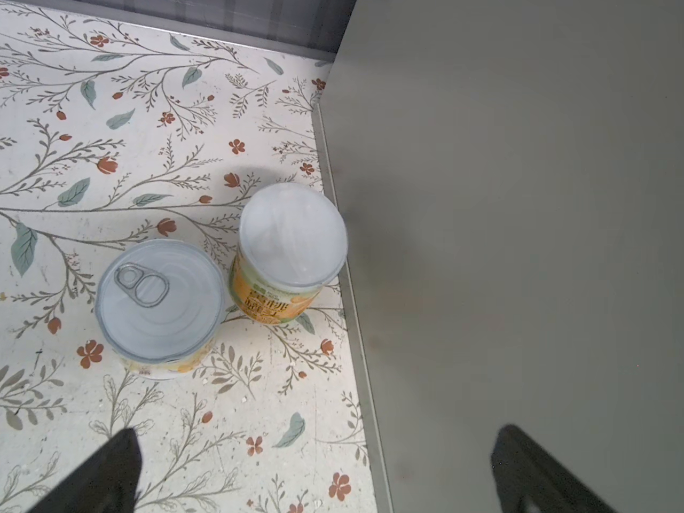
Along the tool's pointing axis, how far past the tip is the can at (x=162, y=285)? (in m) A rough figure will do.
0.13 metres.
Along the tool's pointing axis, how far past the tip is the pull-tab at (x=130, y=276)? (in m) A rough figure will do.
0.13 metres.
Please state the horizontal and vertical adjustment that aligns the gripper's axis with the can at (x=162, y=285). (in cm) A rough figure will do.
Left by 9 centimetres / down by 4 centimetres.
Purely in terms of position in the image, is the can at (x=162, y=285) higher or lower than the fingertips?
Higher.
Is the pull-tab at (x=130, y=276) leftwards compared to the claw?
Yep.
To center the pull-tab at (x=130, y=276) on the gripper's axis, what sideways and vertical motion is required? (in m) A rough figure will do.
Left by 0.11 metres / down by 0.03 metres.
